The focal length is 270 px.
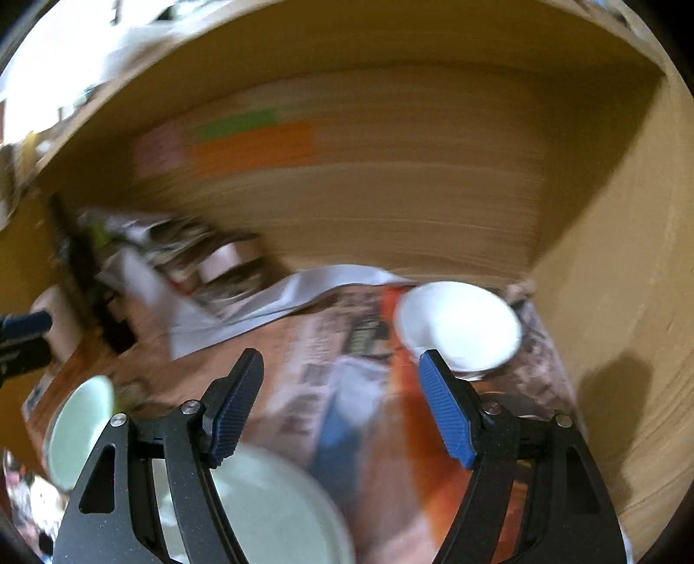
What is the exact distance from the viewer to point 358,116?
27.7cm

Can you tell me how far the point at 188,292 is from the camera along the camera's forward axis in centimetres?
37.5

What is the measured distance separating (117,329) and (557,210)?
64.5 centimetres

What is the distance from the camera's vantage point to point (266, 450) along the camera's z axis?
21.3 cm

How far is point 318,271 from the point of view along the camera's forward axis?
15.55 inches

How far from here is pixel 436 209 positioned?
325mm

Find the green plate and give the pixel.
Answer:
(278, 516)

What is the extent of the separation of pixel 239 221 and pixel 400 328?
298 mm

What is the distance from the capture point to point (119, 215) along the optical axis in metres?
0.306

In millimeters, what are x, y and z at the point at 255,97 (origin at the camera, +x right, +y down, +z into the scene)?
(-111, -255, 281)

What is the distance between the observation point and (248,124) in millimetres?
308

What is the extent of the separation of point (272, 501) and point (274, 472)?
2.8 cm

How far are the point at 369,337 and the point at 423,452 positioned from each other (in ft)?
0.532

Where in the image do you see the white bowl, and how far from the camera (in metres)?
(460,328), 0.312 metres

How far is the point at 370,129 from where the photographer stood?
0.933 feet

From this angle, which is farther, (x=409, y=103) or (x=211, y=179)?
(x=211, y=179)

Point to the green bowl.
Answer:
(78, 434)

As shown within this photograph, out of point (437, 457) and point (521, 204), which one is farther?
point (521, 204)

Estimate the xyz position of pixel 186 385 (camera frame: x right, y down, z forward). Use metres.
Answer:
(-0.189, 0.121, 0.280)

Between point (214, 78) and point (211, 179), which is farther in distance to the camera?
point (211, 179)
